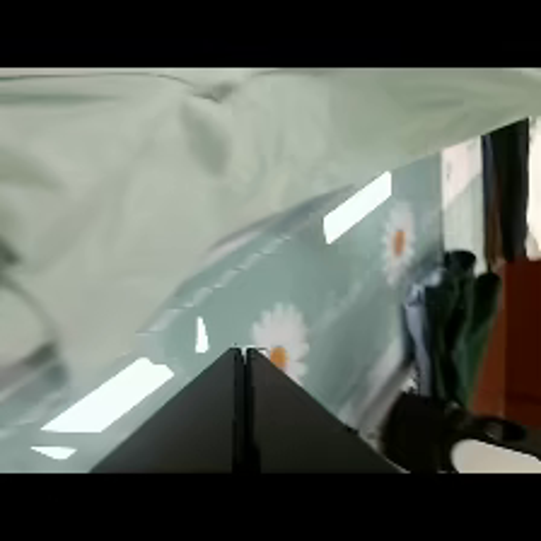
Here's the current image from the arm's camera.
1. Which one is deeper in the image, the spot at pixel (x=112, y=138) or the spot at pixel (x=278, y=138)?
The spot at pixel (x=278, y=138) is the more distant one.
2. Given the spot at pixel (x=353, y=356) and the spot at pixel (x=148, y=399), return the one farther from the camera.
The spot at pixel (x=353, y=356).
3. dist the spot at pixel (x=102, y=146) to the spot at pixel (x=92, y=368)? Answer in centimeters.
About 13.3 cm.
4. Where along the depth axis is the spot at pixel (x=92, y=368), counting from the camera? Answer in centimeters.
Depth: 35.3 cm.
5. The spot at pixel (x=102, y=146) is how far from the camera? Answer in centimeters.
Approximately 34.0 cm.
6. I want to know how far the spot at pixel (x=71, y=117) is from the camera. Answer in centimeters.
Roughly 32.0 cm.
